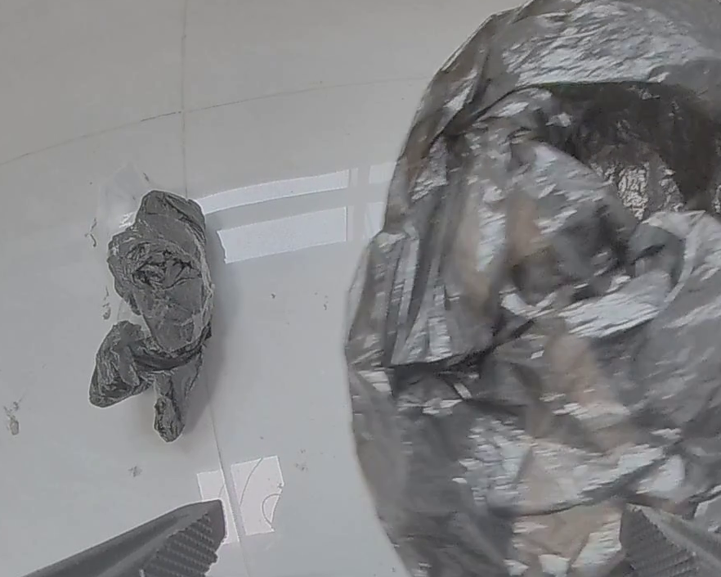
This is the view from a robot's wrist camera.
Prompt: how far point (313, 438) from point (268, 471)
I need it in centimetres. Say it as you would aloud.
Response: four centimetres

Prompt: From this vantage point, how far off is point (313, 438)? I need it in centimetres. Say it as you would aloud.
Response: thirty-one centimetres

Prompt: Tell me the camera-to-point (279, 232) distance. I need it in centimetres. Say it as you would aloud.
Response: thirty-six centimetres

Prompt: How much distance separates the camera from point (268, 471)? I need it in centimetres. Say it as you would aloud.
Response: thirty-one centimetres

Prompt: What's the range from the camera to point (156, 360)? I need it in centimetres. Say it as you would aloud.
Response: twenty-six centimetres

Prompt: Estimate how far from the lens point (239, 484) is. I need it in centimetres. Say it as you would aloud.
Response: thirty centimetres

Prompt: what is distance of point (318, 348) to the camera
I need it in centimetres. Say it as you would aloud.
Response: thirty-three centimetres

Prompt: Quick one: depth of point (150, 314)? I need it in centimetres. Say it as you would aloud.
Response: twenty-six centimetres

